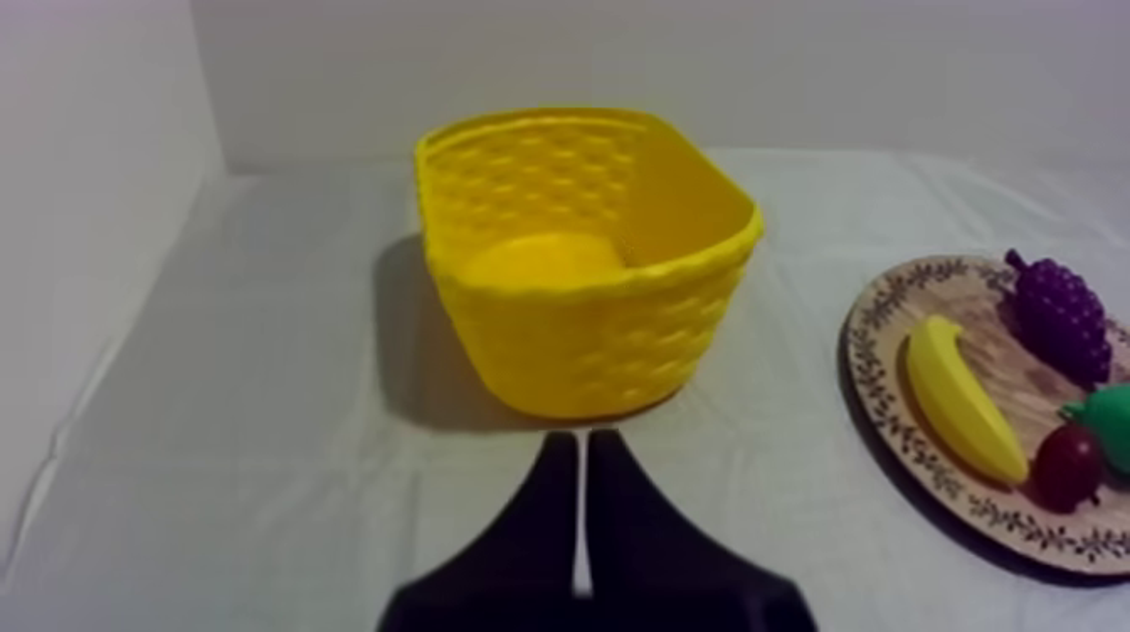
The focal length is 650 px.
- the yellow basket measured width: 17 cm
